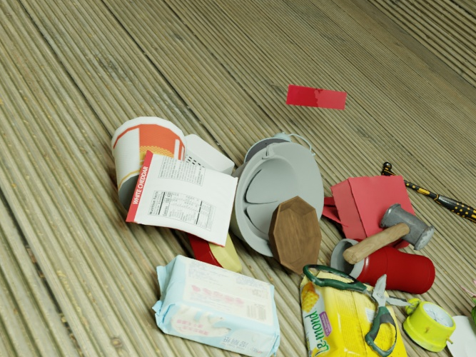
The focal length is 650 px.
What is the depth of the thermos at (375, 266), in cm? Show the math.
Edge pixels: (331, 253), (434, 279)
Physical size parallel to the image plane ≈ 19.5 cm
Size in pixels = √((434 − 331)² + (279 − 253)²) = 106 px
Depth = focal length × physical size ÷ size in pixels = 650 × 19.5 ÷ 106 = 119.6 cm
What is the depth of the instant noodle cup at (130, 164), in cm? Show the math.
Edge pixels: (127, 120), (127, 211)
Physical size parallel to the image plane ≈ 14.5 cm
Size in pixels = 211 − 120 = 91 px
Depth = focal length × physical size ÷ size in pixels = 650 × 14.5 ÷ 91 = 103.6 cm
